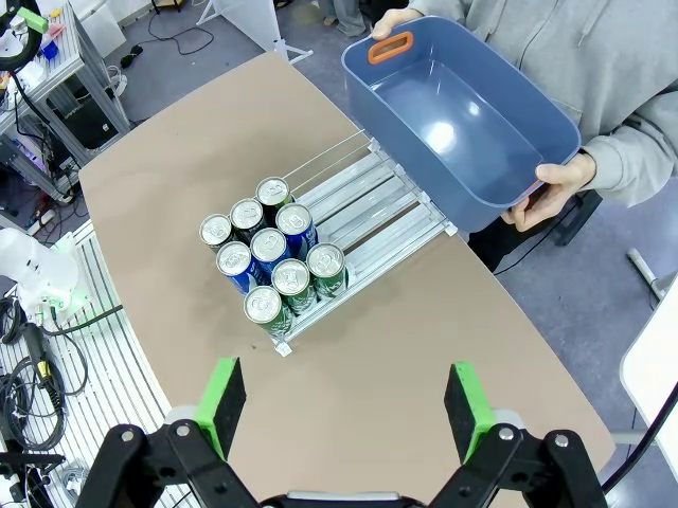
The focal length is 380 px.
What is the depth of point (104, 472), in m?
0.07
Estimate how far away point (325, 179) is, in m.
0.72
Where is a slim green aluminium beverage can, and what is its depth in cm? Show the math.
Location: (325, 261)
Edges: (312, 273), (344, 267)
Span in pixels = √((344 - 312)² + (273 - 267)²) = 33 px
Real span ≈ 4.4 cm
Depth = focal length · real span / span in pixels = 380 · 4.4 / 33 = 50.7 cm
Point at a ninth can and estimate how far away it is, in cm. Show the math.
Location: (292, 219)
Edges: (286, 237), (312, 223)
Span in pixels = √((312 - 286)² + (237 - 223)²) = 30 px
Real span ≈ 4.2 cm
Depth = focal length · real span / span in pixels = 380 · 4.2 / 30 = 53.2 cm
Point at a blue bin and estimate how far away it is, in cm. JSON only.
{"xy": [469, 127], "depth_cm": 49.6}
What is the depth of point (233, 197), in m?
0.72
